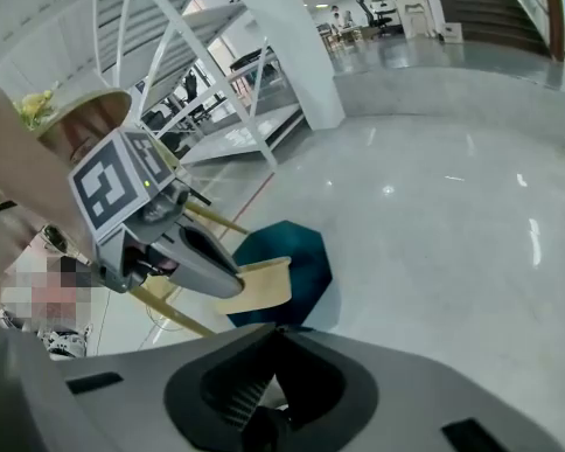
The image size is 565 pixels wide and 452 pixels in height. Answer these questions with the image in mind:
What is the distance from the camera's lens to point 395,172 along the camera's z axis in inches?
26.92

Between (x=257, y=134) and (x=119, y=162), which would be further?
(x=257, y=134)

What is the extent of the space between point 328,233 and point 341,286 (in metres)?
0.216

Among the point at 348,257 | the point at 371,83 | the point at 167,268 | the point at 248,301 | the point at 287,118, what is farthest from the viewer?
the point at 287,118

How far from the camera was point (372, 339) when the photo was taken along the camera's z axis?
39.5 cm

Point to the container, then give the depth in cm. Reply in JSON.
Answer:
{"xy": [256, 284], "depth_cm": 20.5}

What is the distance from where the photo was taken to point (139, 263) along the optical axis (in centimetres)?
14.1

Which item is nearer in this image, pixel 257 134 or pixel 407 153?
pixel 407 153

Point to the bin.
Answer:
(297, 250)

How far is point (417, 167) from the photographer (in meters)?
0.642

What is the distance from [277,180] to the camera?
1.035 meters

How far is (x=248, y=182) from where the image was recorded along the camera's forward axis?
1.180 metres

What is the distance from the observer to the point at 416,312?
1.245ft

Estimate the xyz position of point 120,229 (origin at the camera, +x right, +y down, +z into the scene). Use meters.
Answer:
(-0.129, 0.002, 0.110)

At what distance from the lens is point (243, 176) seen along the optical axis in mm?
1273

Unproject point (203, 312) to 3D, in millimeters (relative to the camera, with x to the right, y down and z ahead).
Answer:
(-332, 365, 656)

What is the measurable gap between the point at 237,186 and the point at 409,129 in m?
1.140

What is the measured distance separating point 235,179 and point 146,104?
1439 mm

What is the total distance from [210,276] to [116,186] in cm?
11.4
